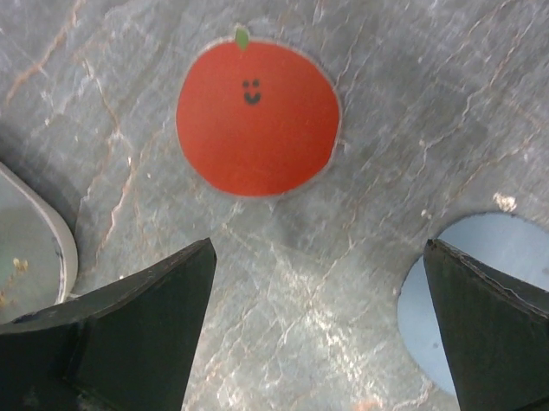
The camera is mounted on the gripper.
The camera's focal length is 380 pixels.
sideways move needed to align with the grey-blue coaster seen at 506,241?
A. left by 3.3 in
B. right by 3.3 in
B

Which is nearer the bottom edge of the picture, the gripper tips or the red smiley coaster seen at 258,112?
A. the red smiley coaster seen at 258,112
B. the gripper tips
B

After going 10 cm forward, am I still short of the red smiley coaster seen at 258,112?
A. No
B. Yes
A

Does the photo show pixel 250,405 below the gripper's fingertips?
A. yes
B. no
A

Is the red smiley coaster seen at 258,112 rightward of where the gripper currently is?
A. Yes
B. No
B

